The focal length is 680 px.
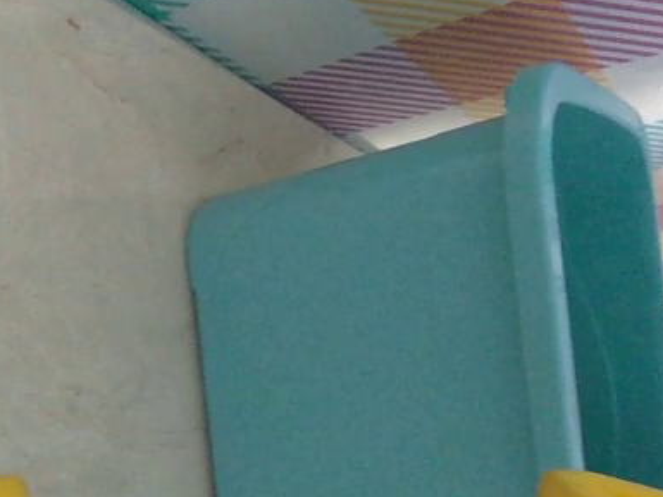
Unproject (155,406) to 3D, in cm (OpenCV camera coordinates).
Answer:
(-8.2, 7.4, 31.0)

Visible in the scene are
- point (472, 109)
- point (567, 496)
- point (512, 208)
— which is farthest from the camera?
point (472, 109)

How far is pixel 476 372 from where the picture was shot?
0.789 ft

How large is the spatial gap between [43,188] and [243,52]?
0.534 feet

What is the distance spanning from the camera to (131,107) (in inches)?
12.42

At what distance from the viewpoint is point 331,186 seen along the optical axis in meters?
0.29

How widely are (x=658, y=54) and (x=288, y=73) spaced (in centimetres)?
20.8

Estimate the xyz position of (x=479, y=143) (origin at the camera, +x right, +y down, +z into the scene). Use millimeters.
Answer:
(53, -38, 247)

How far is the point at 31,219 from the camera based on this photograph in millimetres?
265

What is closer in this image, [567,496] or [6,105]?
[567,496]

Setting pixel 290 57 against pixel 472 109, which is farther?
pixel 472 109

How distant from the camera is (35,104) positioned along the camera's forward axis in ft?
0.89

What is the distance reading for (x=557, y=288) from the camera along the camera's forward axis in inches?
8.67

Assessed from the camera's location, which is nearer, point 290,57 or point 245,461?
point 245,461

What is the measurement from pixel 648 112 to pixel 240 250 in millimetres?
297

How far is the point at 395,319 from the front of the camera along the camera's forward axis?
0.863 feet

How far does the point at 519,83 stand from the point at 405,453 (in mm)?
141

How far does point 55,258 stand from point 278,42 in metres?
0.18

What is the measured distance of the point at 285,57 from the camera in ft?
1.30

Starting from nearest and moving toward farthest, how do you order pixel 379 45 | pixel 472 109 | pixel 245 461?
pixel 245 461 → pixel 379 45 → pixel 472 109

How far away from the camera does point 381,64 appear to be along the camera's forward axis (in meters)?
0.40

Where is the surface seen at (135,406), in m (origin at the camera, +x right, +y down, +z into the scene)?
(-0.089, 0.072, 0.300)
